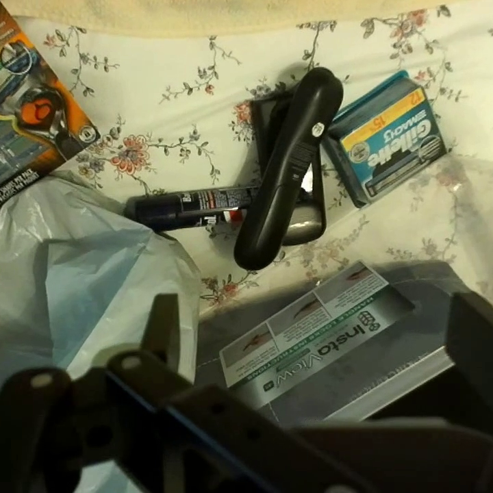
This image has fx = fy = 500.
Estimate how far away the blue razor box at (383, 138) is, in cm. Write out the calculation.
Physical size ≈ 9.0 cm
Edges: (357, 99), (409, 177)
Size in the image = √((409 - 357)² + (177 - 99)²) = 94 px
Distance from the camera = focal length × physical size / size in the image = 500 × 9.0 / 94 = 47.9 cm
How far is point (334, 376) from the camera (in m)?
0.345
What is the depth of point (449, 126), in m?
0.507
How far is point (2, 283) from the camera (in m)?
0.433
